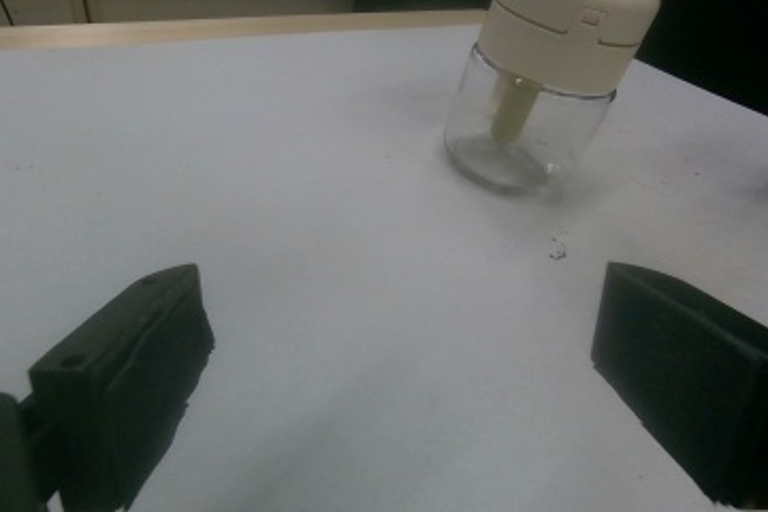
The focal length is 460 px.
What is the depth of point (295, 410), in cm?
15.7
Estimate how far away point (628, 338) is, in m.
0.084
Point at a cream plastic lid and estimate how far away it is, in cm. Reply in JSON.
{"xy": [562, 41], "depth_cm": 21.7}
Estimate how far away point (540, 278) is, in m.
0.231
